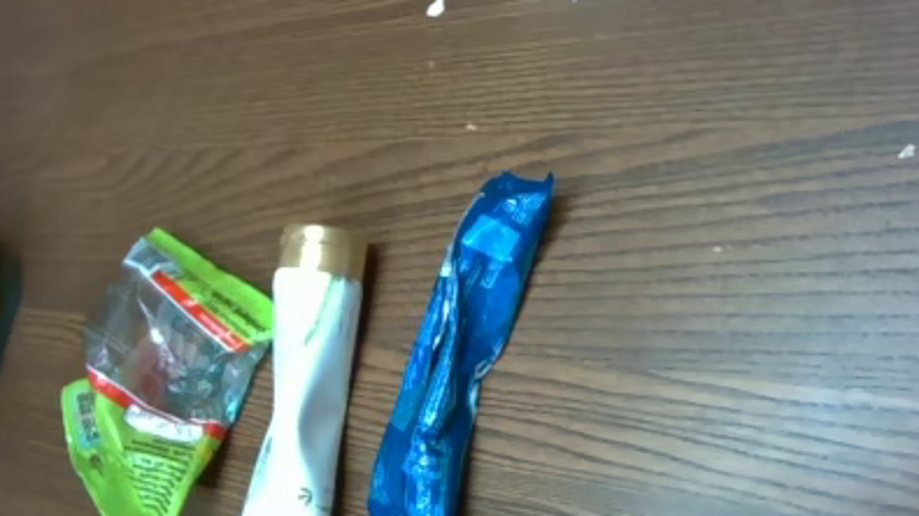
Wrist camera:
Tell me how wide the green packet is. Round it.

about 10 centimetres

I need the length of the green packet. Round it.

about 16 centimetres

